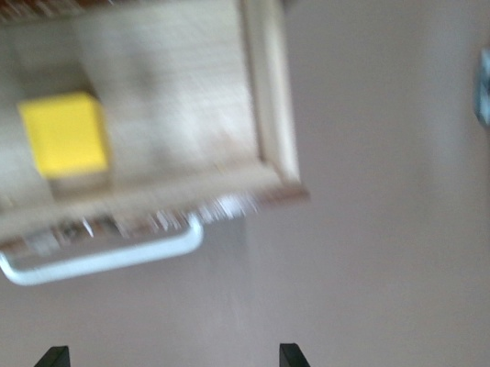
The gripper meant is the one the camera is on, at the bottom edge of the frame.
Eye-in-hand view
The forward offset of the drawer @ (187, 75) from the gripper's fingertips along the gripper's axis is 14.7 centimetres.
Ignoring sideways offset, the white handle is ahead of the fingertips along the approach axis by 12.2 centimetres.
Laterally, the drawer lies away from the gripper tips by 0.3 centimetres right.
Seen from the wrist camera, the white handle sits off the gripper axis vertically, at 2.7 centimetres up.
